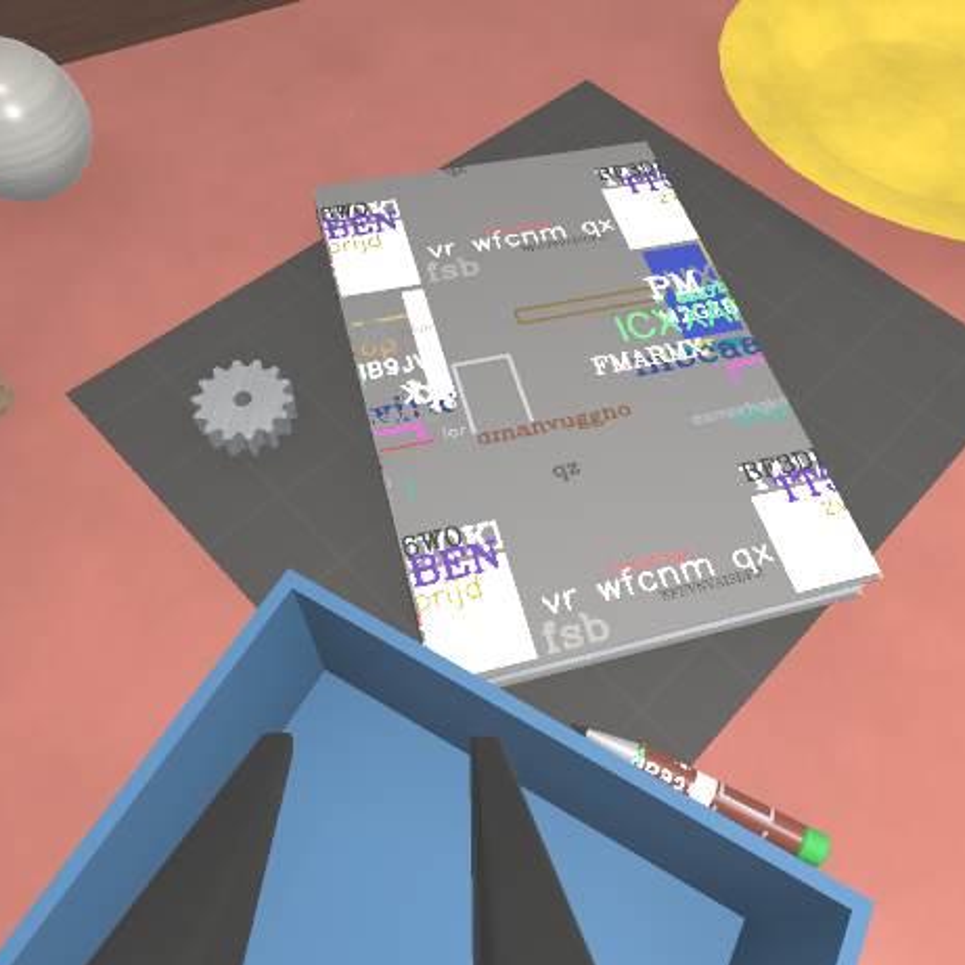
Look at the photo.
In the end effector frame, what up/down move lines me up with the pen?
down: 9.7 centimeters

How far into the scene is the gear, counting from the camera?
31.7 centimeters

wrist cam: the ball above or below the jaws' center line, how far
up: 10.8 centimeters

